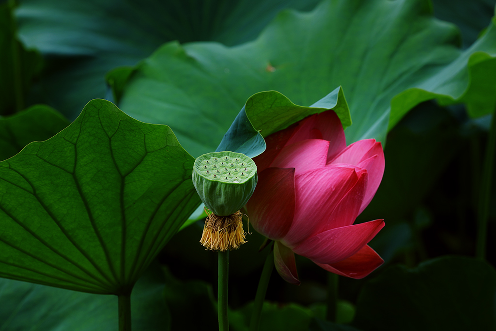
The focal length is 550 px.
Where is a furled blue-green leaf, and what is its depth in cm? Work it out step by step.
Pixel: (274, 119)
Edge pixels: (217, 147), (343, 97)
Span in pixels = √((343 − 217)² + (147 − 97)²) = 136 px
Real span ≈ 17.4 cm
Depth = focal length × real span ÷ span in pixels = 550 × 17.4 ÷ 136 = 70.4 cm
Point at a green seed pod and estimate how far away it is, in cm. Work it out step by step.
Pixel: (224, 181)
Edge pixels: (201, 155), (245, 204)
Span in pixels = √((245 − 201)² + (204 − 155)²) = 66 px
Real span ≈ 6.7 cm
Depth = focal length × real span ÷ span in pixels = 550 × 6.7 ÷ 66 = 55.8 cm
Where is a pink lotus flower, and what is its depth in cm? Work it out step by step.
Pixel: (317, 198)
Edge pixels: (310, 116), (326, 269)
Span in pixels = √((326 − 310)² + (269 − 116)²) = 154 px
Real span ≈ 18.7 cm
Depth = focal length × real span ÷ span in pixels = 550 × 18.7 ÷ 154 = 66.8 cm
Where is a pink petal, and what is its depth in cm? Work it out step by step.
Pixel: (338, 242)
Edge pixels: (296, 253), (383, 226)
Span in pixels = √((383 − 296)² + (253 − 226)²) = 91 px
Real span ≈ 10.8 cm
Depth = focal length × real span ÷ span in pixels = 550 × 10.8 ÷ 91 = 65.3 cm
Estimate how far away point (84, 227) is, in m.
0.71
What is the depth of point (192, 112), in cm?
107.8
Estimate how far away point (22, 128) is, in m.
1.04
